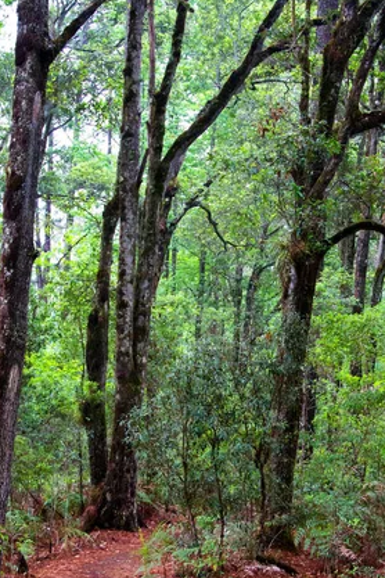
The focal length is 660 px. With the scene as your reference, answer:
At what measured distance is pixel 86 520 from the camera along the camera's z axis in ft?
40.0

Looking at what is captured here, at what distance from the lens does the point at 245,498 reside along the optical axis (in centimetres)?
801

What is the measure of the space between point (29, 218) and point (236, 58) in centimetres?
1515

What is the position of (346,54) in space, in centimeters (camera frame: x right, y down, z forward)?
(219, -331, 960)

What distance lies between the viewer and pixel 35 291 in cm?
1721

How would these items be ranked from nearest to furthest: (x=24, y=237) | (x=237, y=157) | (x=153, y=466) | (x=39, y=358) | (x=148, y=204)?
(x=24, y=237) → (x=153, y=466) → (x=237, y=157) → (x=148, y=204) → (x=39, y=358)

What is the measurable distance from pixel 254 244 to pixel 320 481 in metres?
12.2

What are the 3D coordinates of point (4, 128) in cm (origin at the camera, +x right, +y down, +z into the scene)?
(-621, -530, 2202)

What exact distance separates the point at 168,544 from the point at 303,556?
187 centimetres

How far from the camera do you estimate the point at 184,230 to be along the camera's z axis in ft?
86.4

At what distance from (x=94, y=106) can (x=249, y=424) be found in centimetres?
787

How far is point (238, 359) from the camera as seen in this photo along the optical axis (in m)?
8.09

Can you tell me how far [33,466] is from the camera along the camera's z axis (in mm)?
12236

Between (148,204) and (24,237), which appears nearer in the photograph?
(24,237)

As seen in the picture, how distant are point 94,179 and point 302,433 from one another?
17.0 m

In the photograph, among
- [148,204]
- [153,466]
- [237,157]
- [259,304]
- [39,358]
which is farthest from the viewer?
[259,304]

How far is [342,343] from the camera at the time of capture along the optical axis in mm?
12143

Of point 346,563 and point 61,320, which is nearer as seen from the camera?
point 346,563

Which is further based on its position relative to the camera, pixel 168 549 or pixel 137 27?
pixel 137 27

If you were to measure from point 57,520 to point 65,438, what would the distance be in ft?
6.03

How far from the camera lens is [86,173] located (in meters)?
24.6

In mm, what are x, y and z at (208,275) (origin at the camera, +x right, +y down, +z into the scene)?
(680, -581, 28303)

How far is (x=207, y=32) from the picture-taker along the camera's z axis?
20.6m
